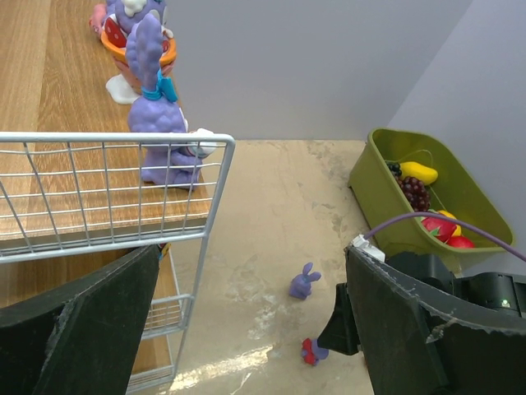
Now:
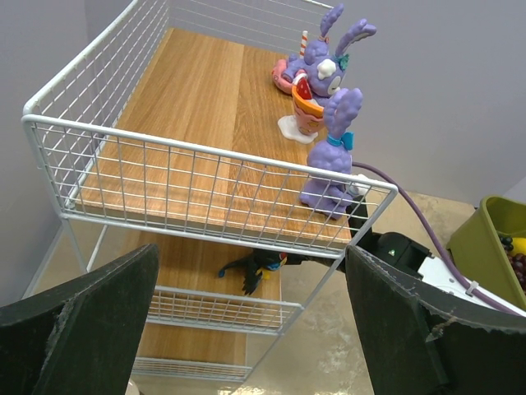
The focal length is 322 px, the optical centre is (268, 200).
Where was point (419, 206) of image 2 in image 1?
[317, 152]
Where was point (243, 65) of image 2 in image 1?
[51, 18]
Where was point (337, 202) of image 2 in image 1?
[185, 171]
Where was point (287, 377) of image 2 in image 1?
[218, 357]
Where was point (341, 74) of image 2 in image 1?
[158, 7]
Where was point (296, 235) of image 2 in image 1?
[139, 224]
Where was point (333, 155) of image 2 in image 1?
[154, 112]
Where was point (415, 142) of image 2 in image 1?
[299, 89]
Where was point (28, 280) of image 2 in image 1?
out of view
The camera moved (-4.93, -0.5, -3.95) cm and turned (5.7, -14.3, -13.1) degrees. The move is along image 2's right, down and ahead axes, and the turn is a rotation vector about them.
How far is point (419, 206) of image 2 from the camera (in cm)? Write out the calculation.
In image 1: (317, 152)
Lens distortion: small
Corrected for the turn = (317, 152) rotated by (-5.7, 14.3, 13.1) degrees = (410, 205)
Disparity in x = 410 − 419 = -9 px, too small to triangulate
Depth ≈ 95.7 cm
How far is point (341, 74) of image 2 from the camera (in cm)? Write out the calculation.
In image 1: (158, 7)
Lens distortion: small
Corrected for the turn = (158, 7) rotated by (-5.7, 14.3, 13.1) degrees = (283, 45)
Disparity in x = 283 − 341 = -58 px
Pixels from centre = 283 − 268 = 15 px
Depth = (focal length × move right − pixels from centre × move ahead) / disparity = (322 × (-4.93) − 15 × (-3.95)) / (-58) = (-1587.46 − (-59.25)) / (-58) = -1528.21 / (-58) = 26.3 cm
